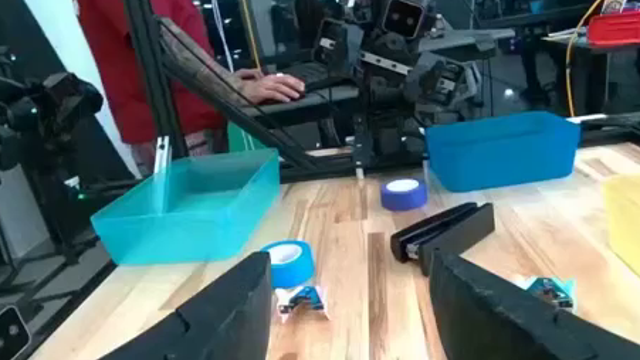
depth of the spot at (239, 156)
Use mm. about 768 millimeters
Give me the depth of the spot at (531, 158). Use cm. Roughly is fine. about 61 centimeters
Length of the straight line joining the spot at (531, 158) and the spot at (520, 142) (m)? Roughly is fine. about 0.03 meters
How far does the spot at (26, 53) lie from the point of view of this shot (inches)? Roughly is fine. about 109 inches
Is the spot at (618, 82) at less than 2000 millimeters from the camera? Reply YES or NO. NO
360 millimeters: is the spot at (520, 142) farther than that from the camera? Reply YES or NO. YES
